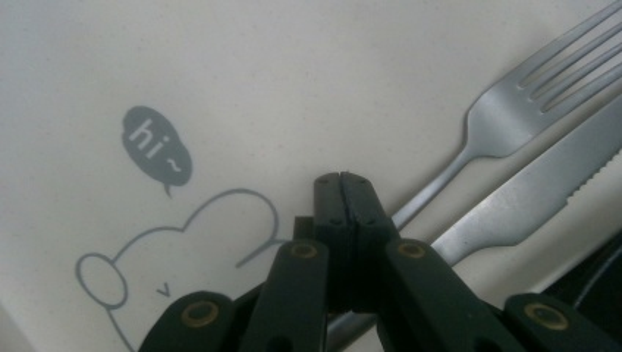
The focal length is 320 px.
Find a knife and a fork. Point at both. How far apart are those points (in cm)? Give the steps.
Knife: at (527, 200), depth ≈ 11.3 cm
Fork: at (520, 106), depth ≈ 11.5 cm
Difference across the image ≈ 3.4 cm
Depth difference = 11.5 - 11.3 = 0.2 cm
Straight-line distance = √(difference across the image² + depth difference²) = √(3.4² + 0.2²) = 3.4 cm
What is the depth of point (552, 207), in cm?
11.3
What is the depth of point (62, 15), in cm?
11.2
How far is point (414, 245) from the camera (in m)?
0.07
